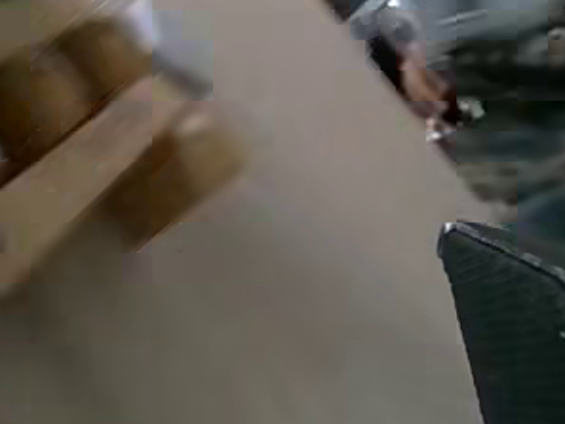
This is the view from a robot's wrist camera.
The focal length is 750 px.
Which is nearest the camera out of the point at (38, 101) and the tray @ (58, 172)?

The tray @ (58, 172).

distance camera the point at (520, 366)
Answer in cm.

8.7 cm.

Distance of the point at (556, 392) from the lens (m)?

0.080 m.

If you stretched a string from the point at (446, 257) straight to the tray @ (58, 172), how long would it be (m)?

0.115 m.

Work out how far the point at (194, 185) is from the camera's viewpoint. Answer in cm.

24.9 cm.

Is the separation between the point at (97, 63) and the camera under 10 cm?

No.

